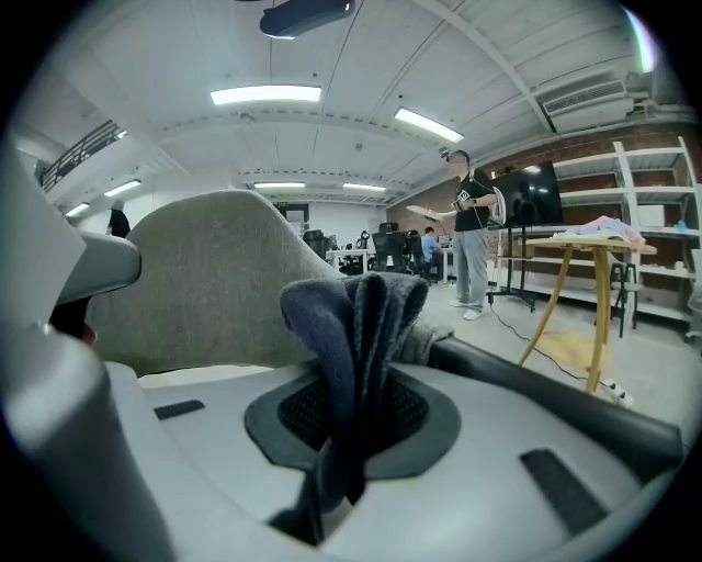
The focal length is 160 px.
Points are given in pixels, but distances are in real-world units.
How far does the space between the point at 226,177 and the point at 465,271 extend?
14.910 ft

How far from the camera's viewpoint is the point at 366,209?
227.15 inches

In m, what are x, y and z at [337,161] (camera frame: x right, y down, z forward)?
(-0.434, -2.736, 3.491)

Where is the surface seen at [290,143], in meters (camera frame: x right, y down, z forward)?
(-1.263, -2.580, 2.581)

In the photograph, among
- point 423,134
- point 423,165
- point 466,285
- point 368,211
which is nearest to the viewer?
point 466,285

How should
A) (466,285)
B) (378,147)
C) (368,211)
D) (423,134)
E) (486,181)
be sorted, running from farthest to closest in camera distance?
1. (368,211)
2. (378,147)
3. (423,134)
4. (466,285)
5. (486,181)

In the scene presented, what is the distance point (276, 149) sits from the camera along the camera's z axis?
2.707m

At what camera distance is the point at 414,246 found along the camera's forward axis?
3.408m

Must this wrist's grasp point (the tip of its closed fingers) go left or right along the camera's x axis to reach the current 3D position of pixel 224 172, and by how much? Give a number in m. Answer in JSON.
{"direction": "left", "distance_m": 2.733}

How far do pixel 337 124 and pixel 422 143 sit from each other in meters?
1.693

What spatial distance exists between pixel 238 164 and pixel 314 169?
6.007 feet

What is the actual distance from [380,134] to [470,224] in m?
2.213

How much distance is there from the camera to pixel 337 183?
4386 mm

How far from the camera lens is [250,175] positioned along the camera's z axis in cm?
345.7

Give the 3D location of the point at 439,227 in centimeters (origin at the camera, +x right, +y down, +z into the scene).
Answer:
(224.8, -131.6, 410.0)

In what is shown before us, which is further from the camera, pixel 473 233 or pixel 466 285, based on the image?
pixel 466 285

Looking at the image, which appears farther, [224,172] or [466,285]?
[224,172]

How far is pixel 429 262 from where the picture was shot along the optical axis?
348.2 cm

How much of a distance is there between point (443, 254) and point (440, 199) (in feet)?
5.593

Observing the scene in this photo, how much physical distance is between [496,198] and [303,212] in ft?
18.188

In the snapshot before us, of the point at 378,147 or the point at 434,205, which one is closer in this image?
the point at 378,147

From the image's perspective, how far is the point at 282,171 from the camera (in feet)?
11.969

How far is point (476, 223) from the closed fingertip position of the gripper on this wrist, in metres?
1.868

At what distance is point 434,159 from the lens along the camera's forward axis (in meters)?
3.292

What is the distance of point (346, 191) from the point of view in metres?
4.946

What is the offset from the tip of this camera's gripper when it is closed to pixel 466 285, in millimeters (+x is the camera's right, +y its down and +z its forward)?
(1375, 60, 1719)
